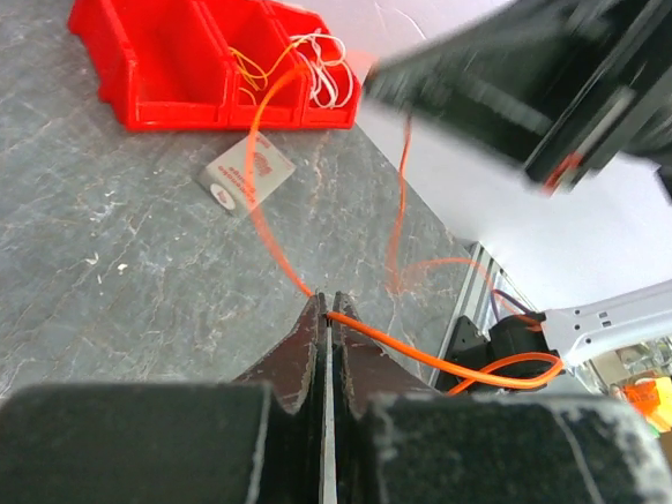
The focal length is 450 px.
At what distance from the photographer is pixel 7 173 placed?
1.231 ft

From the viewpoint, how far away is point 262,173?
531mm

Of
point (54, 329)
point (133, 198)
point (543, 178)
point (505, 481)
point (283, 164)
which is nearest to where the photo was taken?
point (505, 481)

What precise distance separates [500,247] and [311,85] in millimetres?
478

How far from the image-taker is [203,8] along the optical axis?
0.515 meters

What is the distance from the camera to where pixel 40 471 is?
1.18 inches

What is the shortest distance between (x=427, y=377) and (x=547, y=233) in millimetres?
384

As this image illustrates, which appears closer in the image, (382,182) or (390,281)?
(390,281)

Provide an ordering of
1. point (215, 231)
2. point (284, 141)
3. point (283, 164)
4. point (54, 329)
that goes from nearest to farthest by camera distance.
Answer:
point (54, 329)
point (215, 231)
point (283, 164)
point (284, 141)

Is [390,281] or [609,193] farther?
[609,193]

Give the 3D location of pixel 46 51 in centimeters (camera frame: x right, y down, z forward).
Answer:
(-29.3, -20.4, 45.2)

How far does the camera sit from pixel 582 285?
0.830 m

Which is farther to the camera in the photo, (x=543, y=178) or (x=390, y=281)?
(x=390, y=281)

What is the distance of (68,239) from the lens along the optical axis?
383 mm

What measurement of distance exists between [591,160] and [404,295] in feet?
1.529

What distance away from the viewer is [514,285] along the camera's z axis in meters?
0.879

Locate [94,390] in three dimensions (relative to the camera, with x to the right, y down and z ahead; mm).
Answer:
(-18, 10, 34)

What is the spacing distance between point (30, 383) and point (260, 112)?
37.3 cm

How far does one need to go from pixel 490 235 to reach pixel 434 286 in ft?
0.705

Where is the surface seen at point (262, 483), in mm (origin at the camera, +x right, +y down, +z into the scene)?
(-6, 19, 36)

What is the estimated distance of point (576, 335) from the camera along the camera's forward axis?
504 mm

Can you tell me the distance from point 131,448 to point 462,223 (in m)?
0.861

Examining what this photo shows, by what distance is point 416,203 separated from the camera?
30.84 inches
